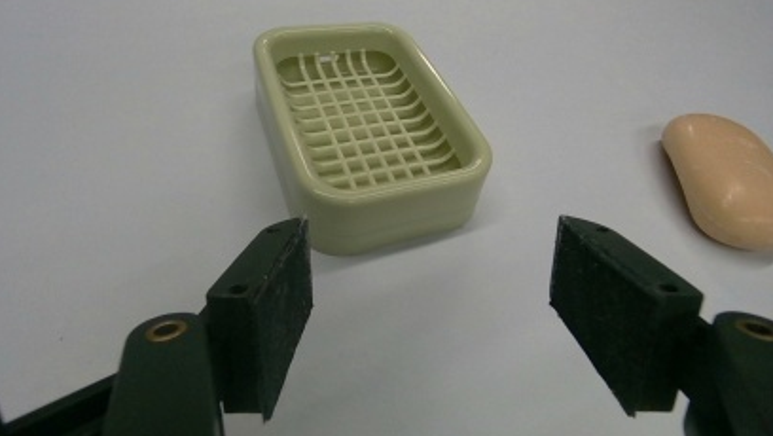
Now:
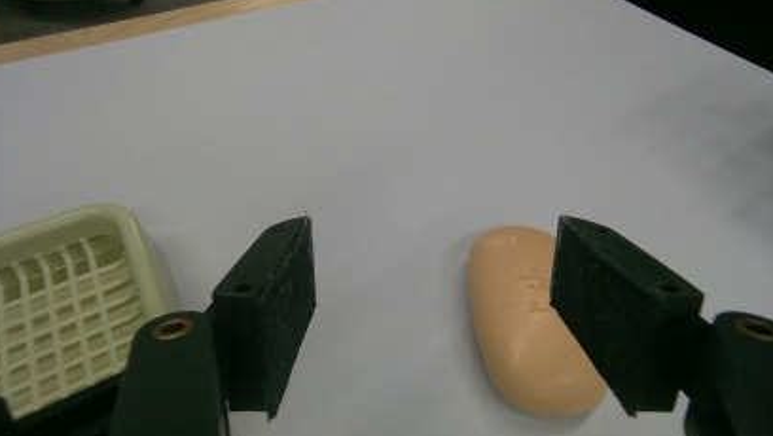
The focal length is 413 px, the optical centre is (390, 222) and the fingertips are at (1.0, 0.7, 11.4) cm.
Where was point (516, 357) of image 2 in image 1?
[728, 197]
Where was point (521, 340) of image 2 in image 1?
[738, 185]
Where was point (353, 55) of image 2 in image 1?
out of view
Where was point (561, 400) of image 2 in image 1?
[760, 236]
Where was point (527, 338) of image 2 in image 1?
[744, 183]
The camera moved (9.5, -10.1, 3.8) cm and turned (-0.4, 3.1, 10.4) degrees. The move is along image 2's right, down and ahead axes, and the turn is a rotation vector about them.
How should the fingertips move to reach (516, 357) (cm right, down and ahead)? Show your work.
Match in image 1: (728, 197)
Lens distortion: small
With the camera's turn undone = (728, 197) rotated by (0.4, -3.1, -10.4) degrees = (683, 139)
Parallax in y = 139 - 357 = -218 px
Pixels from centre = 139 - 222 = -83 px
Depth = (focal length × move down - pixels from centre × move ahead) / parallax = (413 × (-10.1) - (-83) × 3.8) / (-218) = (-4171.3 - (-315.4)) / (-218) = -3855.9 / (-218) = 17.7 cm
Right of the camera = (x - centre x) × depth / focal length = (516 - 390) × 17.7 / 413 = 5.4 cm
Down from the camera = (y - centre y) × depth / focal length = (357 - 222) × 17.7 / 413 = 5.8 cm
From the fingertips = (right, down, depth) - fingertips = (5.4, 5.8, 17.7) - (1.0, 0.7, 11.4) = (4.4, 5.1, 6.3) cm
Between the fingers? no
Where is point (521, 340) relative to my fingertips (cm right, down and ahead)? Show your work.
Match in image 1: (738, 185)
Lens distortion: small
With the camera's turn undone = (738, 185) rotated by (0.4, -3.1, -10.4) degrees = (690, 126)
Parallax in y = 126 - 340 = -214 px
Pixels from centre = 126 - 222 = -96 px
Depth = (focal length × move down - pixels from centre × move ahead) / parallax = (413 × (-10.1) - (-96) × 3.8) / (-214) = (-4171.3 - (-364.8)) / (-214) = -3806.5 / (-214) = 17.8 cm
Right of the camera = (x - centre x) × depth / focal length = (521 - 390) × 17.8 / 413 = 5.6 cm
Down from the camera = (y - centre y) × depth / focal length = (340 - 222) × 17.8 / 413 = 5.1 cm
From the fingertips = (right, down, depth) - fingertips = (5.6, 5.1, 17.8) - (1.0, 0.7, 11.4) = (4.6, 4.4, 6.4) cm
Between the fingers? no
